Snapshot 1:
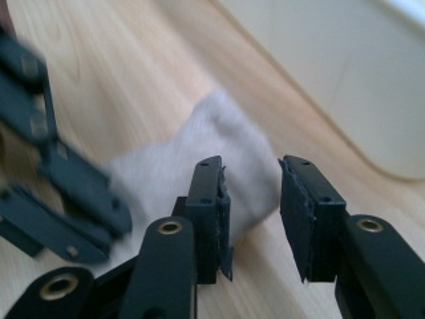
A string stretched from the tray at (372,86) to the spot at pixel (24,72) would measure 13.0 cm.
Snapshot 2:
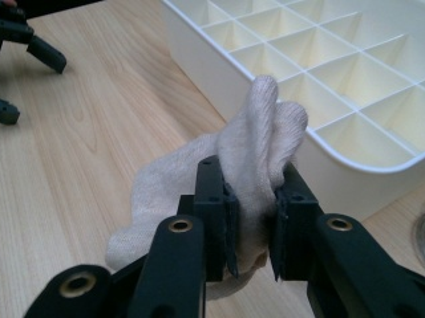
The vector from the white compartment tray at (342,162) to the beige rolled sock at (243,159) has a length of 7.5 cm.
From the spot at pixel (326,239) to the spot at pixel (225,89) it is 18.5 cm.
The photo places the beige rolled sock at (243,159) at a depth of 8.6 cm.
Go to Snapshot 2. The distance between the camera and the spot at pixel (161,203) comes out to 10.6 cm.
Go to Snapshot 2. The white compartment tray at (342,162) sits 13.8 cm from the camera.
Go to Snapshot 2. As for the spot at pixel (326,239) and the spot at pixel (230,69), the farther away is the spot at pixel (230,69).
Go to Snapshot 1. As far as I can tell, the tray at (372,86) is 11.7 cm from the camera.
